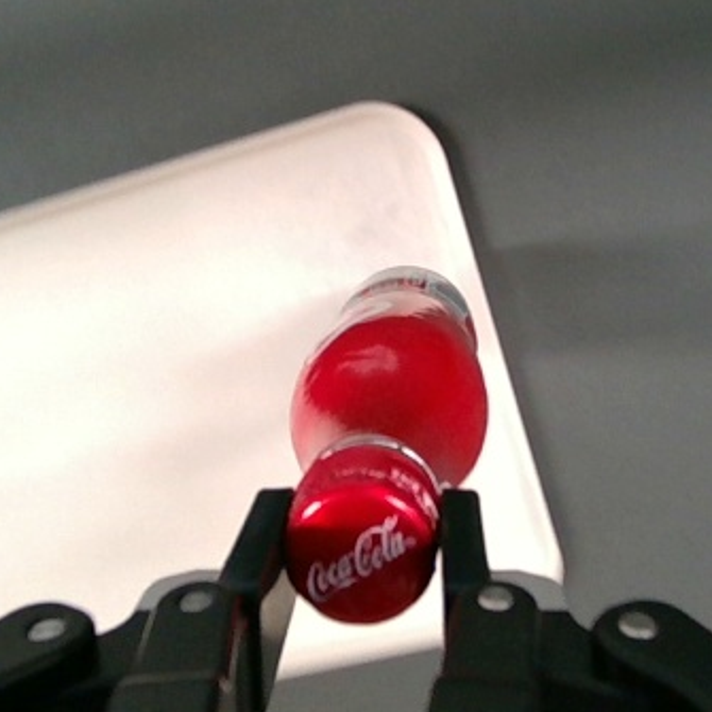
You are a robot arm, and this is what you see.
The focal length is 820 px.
- is the red cap over 6 centimeters wide
- No.
- Which of the bottle and the red cap is the camera farther from?
- The bottle.
- How much distance separates the camera from the tray, in centimetres? Roughly is fine.
- 41 centimeters.
